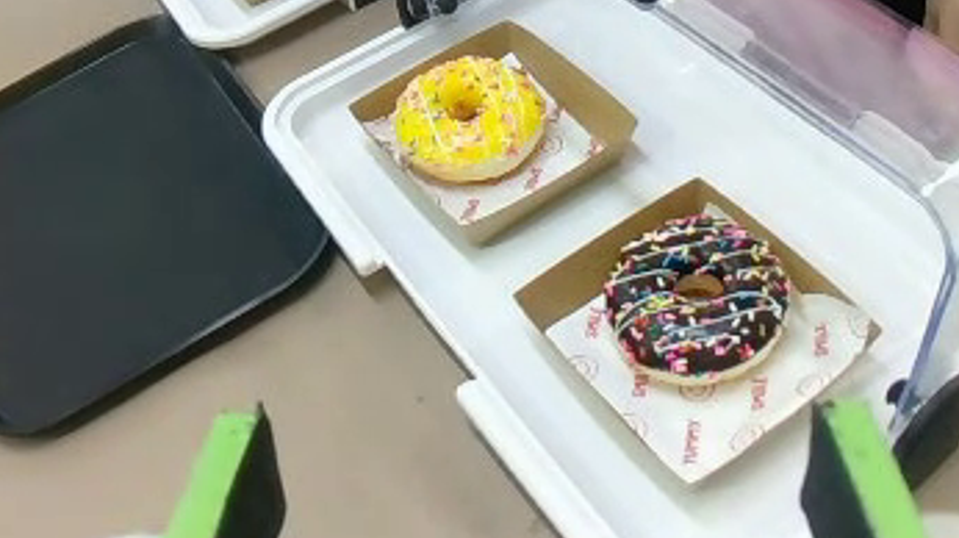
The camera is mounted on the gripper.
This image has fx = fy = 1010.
I need to know which of the donut at 697,292 and the black tray is farther from the camera.
black tray
Please work out how wide the donut at 697,292 is. Use metres.
0.089
